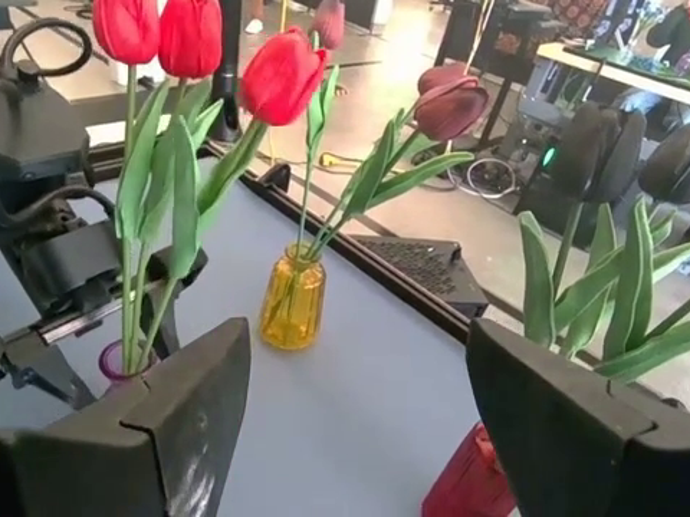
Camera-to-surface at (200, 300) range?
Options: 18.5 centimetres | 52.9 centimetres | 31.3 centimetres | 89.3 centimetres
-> 52.9 centimetres
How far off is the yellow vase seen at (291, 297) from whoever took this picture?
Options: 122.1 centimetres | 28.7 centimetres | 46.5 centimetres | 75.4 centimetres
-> 46.5 centimetres
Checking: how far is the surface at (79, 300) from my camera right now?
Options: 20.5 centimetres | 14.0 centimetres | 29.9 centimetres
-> 29.9 centimetres
